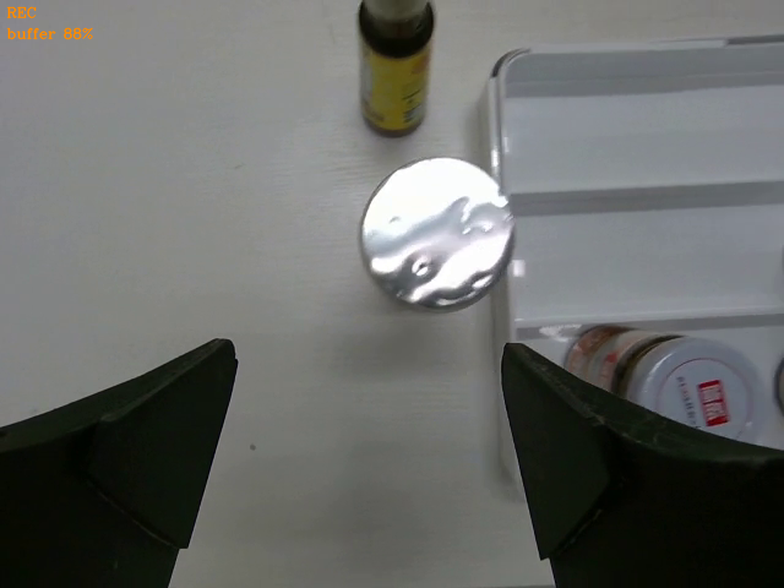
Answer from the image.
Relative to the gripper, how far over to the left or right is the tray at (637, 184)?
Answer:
right: 17.3 cm
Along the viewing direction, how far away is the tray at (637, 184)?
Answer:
about 31.7 cm
